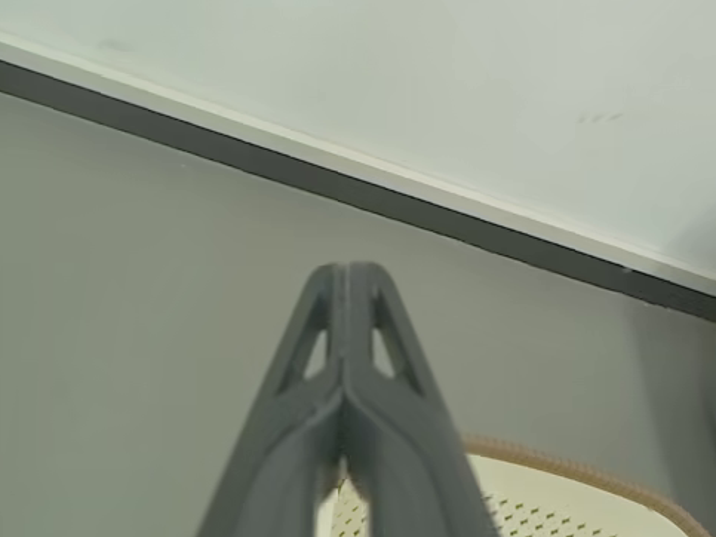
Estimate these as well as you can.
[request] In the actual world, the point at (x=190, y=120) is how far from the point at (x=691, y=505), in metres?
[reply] about 0.636 metres
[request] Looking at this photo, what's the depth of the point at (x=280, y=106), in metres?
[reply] about 0.741 metres
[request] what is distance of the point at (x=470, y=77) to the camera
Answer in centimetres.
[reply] about 70.7 centimetres
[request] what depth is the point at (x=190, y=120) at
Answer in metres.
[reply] about 0.738 metres
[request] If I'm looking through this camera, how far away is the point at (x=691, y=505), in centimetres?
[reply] about 71.0 centimetres
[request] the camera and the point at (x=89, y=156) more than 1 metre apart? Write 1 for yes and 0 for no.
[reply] 0
